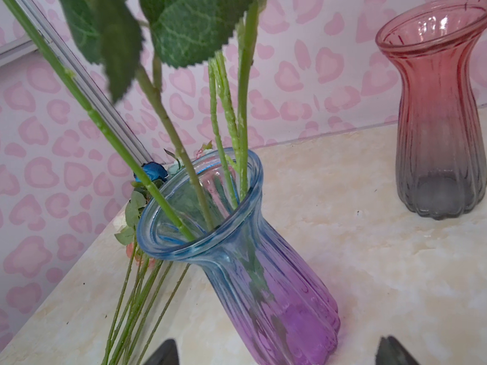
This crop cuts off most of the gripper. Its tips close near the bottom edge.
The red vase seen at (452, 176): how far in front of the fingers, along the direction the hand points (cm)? About 23.3 centimeters along the axis.
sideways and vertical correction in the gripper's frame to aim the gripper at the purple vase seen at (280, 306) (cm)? Move 0.5 centimeters right and 10.1 centimeters down.
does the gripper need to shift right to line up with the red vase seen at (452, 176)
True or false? True
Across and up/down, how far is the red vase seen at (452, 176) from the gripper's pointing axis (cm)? It's 20.4 centimeters right and 4.2 centimeters down in the gripper's frame.
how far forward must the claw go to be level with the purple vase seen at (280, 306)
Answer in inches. 4.4 inches along the approach axis.
